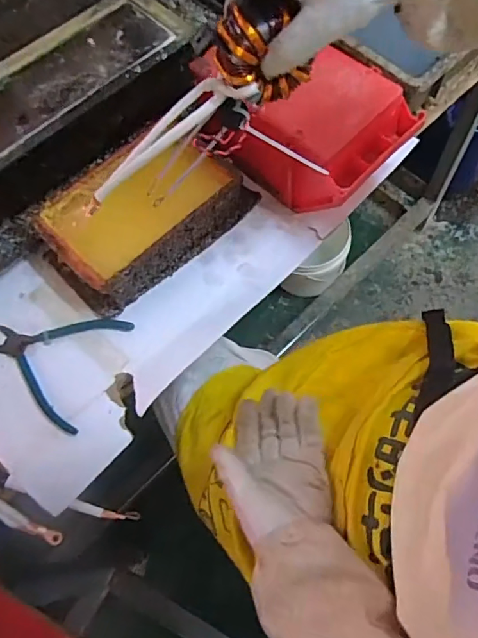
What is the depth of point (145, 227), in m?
0.552
